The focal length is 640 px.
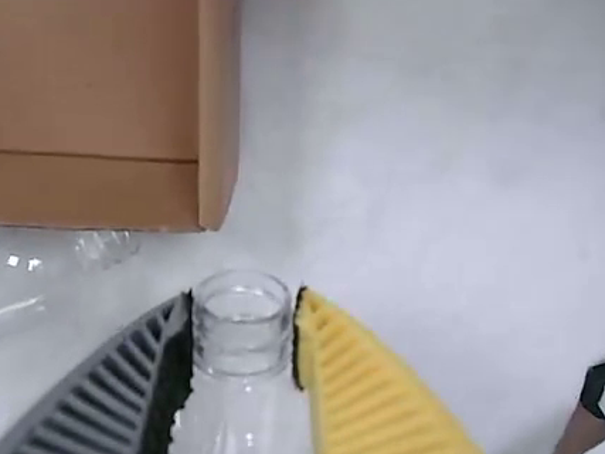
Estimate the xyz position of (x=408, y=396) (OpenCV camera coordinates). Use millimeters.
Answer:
(17, 27, 103)

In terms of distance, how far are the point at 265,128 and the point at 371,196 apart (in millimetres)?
42

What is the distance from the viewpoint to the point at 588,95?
202 millimetres

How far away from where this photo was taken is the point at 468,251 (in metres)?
0.223

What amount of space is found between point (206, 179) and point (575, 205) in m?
0.130

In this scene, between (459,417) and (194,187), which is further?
(459,417)

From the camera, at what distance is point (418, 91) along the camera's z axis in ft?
0.655

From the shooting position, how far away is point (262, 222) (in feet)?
0.710

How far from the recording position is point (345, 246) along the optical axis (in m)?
0.221

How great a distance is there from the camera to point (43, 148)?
0.204 meters

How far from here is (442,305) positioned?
0.231 metres

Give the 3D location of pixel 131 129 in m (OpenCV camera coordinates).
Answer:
(-0.055, -0.031, 0.201)

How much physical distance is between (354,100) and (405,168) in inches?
1.12

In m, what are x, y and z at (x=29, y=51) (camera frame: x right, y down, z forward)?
(-0.084, -0.054, 0.191)

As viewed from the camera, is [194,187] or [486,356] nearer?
[194,187]

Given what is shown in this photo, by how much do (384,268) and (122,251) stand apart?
0.301ft

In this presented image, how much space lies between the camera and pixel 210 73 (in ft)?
0.464

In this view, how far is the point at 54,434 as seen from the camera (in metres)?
0.090

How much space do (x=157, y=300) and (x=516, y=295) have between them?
0.127 metres

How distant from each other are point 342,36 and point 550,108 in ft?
0.224
